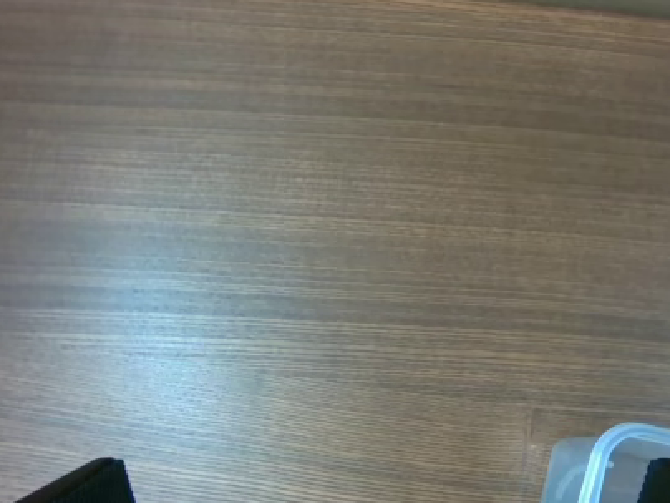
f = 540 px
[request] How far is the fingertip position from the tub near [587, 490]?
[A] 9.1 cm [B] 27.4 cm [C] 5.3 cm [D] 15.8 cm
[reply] D
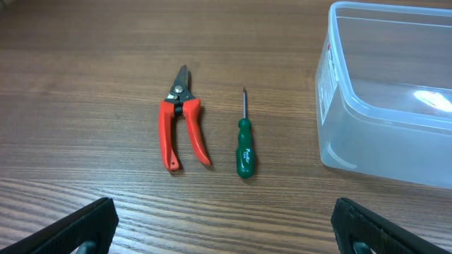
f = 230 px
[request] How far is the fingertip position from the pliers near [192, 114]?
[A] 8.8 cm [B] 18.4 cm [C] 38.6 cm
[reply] B
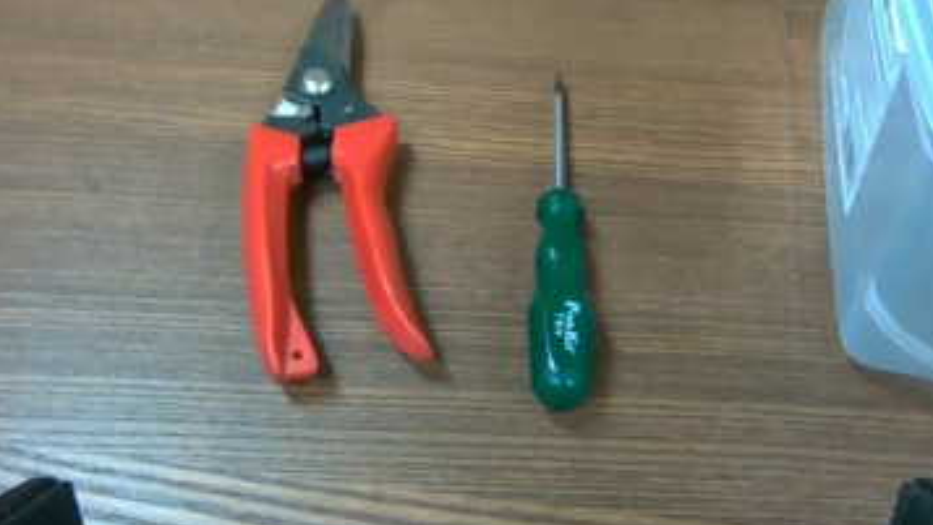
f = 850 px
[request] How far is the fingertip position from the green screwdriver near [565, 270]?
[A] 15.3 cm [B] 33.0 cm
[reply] A
